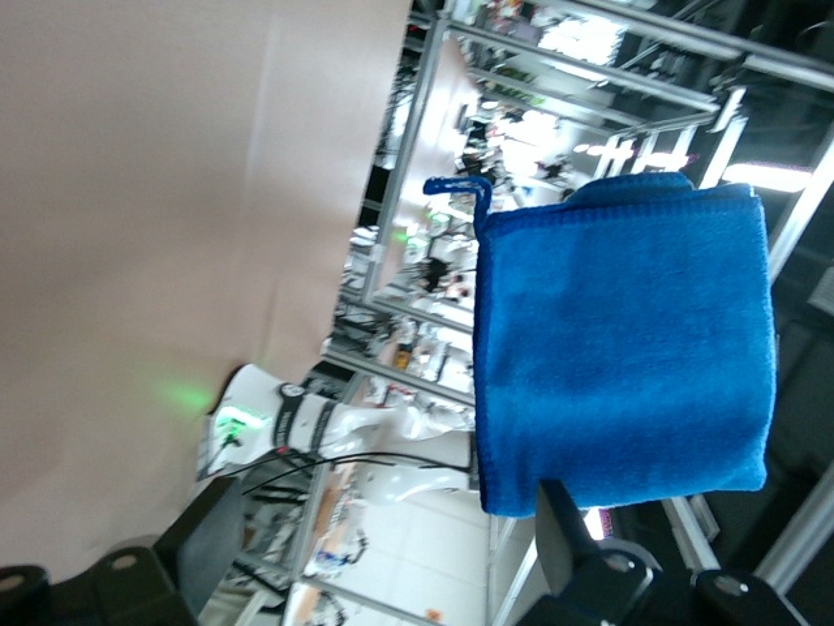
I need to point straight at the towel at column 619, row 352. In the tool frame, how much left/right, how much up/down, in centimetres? Shift 7.8 cm right and 5.0 cm up.
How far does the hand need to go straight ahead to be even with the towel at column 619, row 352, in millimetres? Still 12 mm.
